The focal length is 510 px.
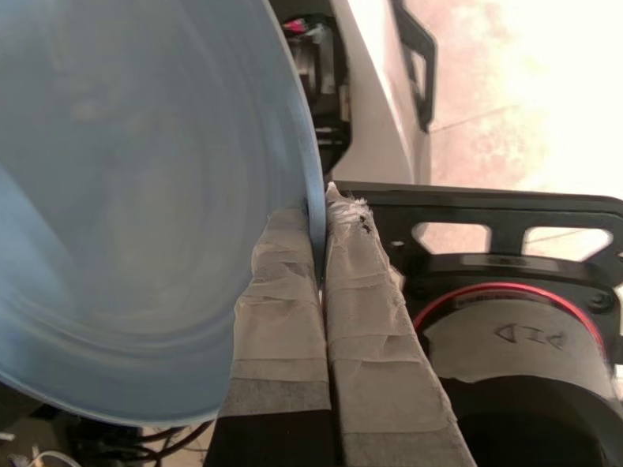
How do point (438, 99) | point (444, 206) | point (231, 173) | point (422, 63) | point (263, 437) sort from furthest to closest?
point (438, 99), point (422, 63), point (444, 206), point (231, 173), point (263, 437)

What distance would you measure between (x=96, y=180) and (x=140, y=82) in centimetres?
4.6

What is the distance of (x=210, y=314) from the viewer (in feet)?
0.57

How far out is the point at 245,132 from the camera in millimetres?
139

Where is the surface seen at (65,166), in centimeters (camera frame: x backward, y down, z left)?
(-18.0, -2.4, 9.0)

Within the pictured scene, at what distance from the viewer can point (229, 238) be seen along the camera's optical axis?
0.530 ft

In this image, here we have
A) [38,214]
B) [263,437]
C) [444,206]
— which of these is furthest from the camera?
[444,206]

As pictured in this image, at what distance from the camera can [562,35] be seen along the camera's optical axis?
3.195ft

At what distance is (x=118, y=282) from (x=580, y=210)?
0.20m

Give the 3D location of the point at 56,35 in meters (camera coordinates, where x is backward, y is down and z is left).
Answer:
(-0.152, -0.061, 0.079)

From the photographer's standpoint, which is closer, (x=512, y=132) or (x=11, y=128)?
(x=11, y=128)

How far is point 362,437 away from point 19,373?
0.17 metres

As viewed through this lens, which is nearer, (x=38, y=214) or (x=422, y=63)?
(x=38, y=214)

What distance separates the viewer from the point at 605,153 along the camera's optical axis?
3.536 feet

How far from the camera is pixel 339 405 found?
0.266 feet

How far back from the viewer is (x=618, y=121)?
1.04m

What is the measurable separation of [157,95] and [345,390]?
0.357ft

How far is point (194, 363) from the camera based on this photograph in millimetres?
177

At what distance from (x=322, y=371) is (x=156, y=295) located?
11.8 centimetres

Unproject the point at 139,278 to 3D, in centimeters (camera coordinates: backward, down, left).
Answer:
(-18.8, 1.7, 6.5)

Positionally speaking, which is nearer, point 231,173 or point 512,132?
point 231,173

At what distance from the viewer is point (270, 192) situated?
143 millimetres

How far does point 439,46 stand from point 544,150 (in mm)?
314
